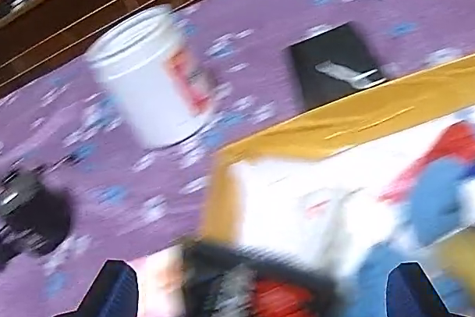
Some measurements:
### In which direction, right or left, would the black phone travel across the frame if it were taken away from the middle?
right

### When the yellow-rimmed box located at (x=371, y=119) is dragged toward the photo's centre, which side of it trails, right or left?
right

